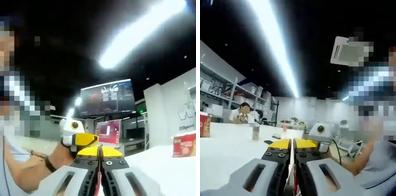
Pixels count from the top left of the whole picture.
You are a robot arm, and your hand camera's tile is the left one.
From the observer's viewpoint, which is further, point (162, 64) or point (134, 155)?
point (162, 64)

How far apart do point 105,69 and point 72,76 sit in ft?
3.530

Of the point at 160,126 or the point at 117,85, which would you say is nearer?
the point at 117,85

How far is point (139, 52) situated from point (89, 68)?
1.430 m

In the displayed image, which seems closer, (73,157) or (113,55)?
(73,157)

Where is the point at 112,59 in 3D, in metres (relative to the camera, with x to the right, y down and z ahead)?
(0.309, -0.873, 1.787)

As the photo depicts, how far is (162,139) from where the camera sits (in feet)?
6.026

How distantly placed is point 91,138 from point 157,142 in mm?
2890

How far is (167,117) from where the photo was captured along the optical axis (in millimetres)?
2042

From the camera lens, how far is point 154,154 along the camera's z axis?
579 millimetres

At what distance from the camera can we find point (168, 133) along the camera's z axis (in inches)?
71.47

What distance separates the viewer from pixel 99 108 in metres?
0.867

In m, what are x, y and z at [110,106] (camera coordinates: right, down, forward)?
(0.120, 0.081, 0.823)

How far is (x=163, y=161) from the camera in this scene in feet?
1.154

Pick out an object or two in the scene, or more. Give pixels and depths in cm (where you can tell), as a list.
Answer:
- red box (186, 143)
- dark monitor (107, 97): 87.0 cm
- table (180, 171)

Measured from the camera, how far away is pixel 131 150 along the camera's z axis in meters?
2.010

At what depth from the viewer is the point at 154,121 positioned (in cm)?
228.8

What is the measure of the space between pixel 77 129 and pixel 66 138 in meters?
0.080
